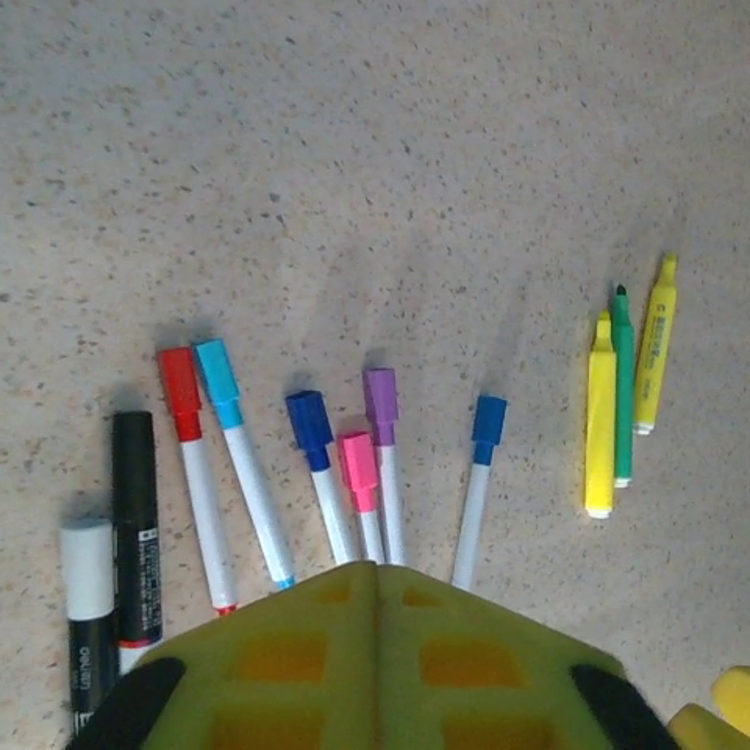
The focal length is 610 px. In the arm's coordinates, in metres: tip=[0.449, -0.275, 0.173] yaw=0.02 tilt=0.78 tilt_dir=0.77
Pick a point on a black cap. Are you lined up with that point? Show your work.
Black cap: pixel (133, 469)
Spot straight below the gripper: (134, 481)
Error right in the picture ~ 0.000 m
Error up in the picture ~ 0.004 m
Picture right, in the arm's axes = (cos(yaw), sin(yaw)) = (cos(0.02), sin(0.02)) = (1.000, 0.020)
Picture up, in the arm's axes = (-sin(yaw), cos(yaw)) = (-0.020, 1.000)
Move = error right * picture right + error up * picture up = 0.000 * (1.000, 0.020) + 0.004 * (-0.020, 1.000) = (0.000, 0.004) m
Goal = tip + move = (0.449, -0.275) + (0.000, 0.004) = (0.449, -0.271) m
Distance to move = sqrt(0.000**2 + 0.004**2) = 0.004 m
Lined up (within 0.02 m)? 0.004 < 0.02, so yes
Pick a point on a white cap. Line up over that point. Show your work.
White cap: pixel (88, 538)
Spot straight below the gripper: (134, 481)
Error right in the picture ~ -0.014 m
Error up in the picture ~ -0.018 m
Picture right, in the arm's axes = (cos(yaw), sin(yaw)) = (cos(0.02), sin(0.02)) = (1.000, 0.020)
Picture up, in the arm's axes = (-sin(yaw), cos(yaw)) = (-0.020, 1.000)
Move = error right * picture right + error up * picture up = -0.014 * (1.000, 0.020) + (-0.018) * (-0.020, 1.000) = (-0.014, -0.018) m
Goal = tip + move = (0.449, -0.275) + (-0.014, -0.018) = (0.435, -0.293) m
Distance to move = sqrt((-0.014)**2 + (-0.018)**2) = 0.023 m
Lined up to begin with (within 0.02 m)? 0.023 >= 0.02, so no
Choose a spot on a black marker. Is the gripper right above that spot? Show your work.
Black marker: pixel (136, 507)
Spot straight below the gripper: (134, 481)
Error right in the picture ~ 0.001 m
Error up in the picture ~ -0.009 m
Picture right, in the arm's axes = (cos(yaw), sin(yaw)) = (cos(0.02), sin(0.02)) = (1.000, 0.020)
Picture up, in the arm's axes = (-sin(yaw), cos(yaw)) = (-0.020, 1.000)
Move = error right * picture right + error up * picture up = 0.001 * (1.000, 0.020) + (-0.009) * (-0.020, 1.000) = (0.001, -0.009) m
Goal = tip + move = (0.449, -0.275) + (0.001, -0.009) = (0.450, -0.284) m
Distance to move = sqrt(0.001**2 + (-0.009)**2) = 0.009 m
Lined up (within 0.02 m)? 0.009 < 0.02, so yes
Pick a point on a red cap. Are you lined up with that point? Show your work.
Red cap: pixel (177, 366)
Spot straight below the gripper: (134, 481)
Error right in the picture ~ 0.015 m
Error up in the picture ~ 0.041 m
Picture right, in the arm's axes = (cos(yaw), sin(yaw)) = (cos(0.02), sin(0.02)) = (1.000, 0.020)
Picture up, in the arm's axes = (-sin(yaw), cos(yaw)) = (-0.020, 1.000)
Move = error right * picture right + error up * picture up = 0.015 * (1.000, 0.020) + 0.041 * (-0.020, 1.000) = (0.014, 0.041) m
Goal = tip + move = (0.449, -0.275) + (0.014, 0.041) = (0.463, -0.234) m
Distance to move = sqrt(0.014**2 + 0.041**2) = 0.043 m
Lined up (within 0.02 m)? 0.043 >= 0.02, so no
